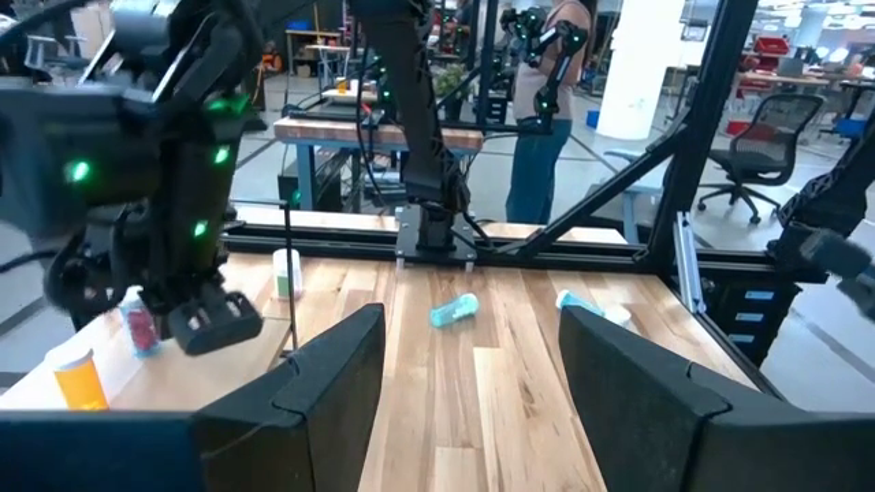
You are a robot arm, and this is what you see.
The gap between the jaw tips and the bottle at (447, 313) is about 17.7 inches.
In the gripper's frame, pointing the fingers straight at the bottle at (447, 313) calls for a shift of 0.1 inches to the left and 8.2 inches down.
